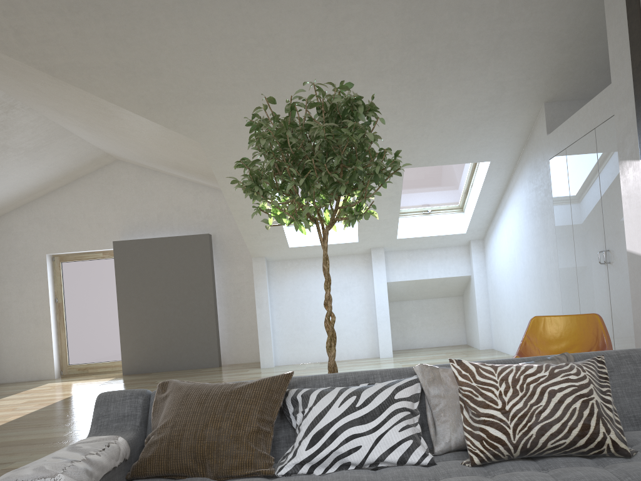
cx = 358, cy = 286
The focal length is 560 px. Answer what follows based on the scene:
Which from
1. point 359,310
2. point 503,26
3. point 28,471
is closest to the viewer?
point 28,471

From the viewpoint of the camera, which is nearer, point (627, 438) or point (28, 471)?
point (28, 471)

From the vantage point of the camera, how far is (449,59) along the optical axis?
16.9 ft

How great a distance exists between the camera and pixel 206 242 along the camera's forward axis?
9.31 m

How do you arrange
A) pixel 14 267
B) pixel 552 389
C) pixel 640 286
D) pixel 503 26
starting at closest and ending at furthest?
pixel 552 389, pixel 640 286, pixel 503 26, pixel 14 267

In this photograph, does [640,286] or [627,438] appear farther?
[640,286]

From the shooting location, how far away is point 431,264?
8.82m

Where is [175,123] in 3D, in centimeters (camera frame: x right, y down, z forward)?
(-187, -166, 565)

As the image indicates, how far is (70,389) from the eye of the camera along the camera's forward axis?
796 centimetres

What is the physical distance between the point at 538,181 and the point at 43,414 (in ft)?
19.5

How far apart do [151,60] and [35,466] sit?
421cm

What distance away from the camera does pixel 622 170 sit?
4016mm

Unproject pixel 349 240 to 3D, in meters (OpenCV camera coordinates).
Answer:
(-0.14, -0.69, 8.42)

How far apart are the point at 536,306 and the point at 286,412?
5052 mm

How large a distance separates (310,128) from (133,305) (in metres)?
7.86

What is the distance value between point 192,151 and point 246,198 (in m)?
0.85

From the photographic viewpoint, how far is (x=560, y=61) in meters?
5.28

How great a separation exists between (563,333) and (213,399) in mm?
3090

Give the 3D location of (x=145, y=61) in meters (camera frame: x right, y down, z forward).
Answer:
(-1.87, -1.98, 4.87)

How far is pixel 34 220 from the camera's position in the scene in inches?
378

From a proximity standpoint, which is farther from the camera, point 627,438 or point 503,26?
point 503,26

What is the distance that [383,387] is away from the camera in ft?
6.77

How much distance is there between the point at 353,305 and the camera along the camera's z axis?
879 cm
